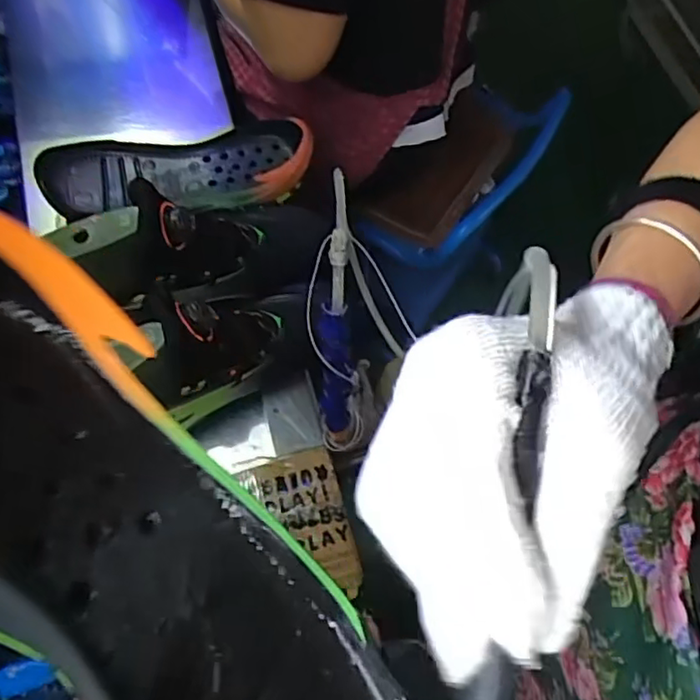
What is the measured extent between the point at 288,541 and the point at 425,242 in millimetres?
793

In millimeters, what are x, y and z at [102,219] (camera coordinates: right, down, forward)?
(-199, -105, 501)

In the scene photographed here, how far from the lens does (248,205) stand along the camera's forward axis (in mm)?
666

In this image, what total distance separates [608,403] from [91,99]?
159.6 cm

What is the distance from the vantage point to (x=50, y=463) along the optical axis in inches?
7.68

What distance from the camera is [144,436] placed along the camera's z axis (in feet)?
0.717

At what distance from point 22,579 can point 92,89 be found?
62.21 inches

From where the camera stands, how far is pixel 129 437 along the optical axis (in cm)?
21.5

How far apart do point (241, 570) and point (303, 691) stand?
0.050m

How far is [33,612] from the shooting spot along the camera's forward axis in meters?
0.161

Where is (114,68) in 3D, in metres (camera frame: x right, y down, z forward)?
(-0.551, -0.660, 1.460)

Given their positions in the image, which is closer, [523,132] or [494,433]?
[494,433]

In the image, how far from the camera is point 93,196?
644mm

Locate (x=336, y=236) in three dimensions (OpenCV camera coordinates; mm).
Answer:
(-10, -83, 460)

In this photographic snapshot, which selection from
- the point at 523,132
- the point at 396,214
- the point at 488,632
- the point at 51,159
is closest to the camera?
the point at 488,632

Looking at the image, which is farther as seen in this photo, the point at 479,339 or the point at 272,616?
the point at 272,616

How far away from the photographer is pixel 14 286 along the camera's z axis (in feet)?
0.651

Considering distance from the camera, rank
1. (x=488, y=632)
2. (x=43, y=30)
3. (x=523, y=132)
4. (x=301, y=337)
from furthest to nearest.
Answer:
1. (x=43, y=30)
2. (x=523, y=132)
3. (x=301, y=337)
4. (x=488, y=632)

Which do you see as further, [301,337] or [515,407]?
[301,337]

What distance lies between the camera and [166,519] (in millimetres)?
213

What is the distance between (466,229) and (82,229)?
0.520 m

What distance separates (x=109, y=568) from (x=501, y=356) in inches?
5.44

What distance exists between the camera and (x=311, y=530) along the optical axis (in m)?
0.537
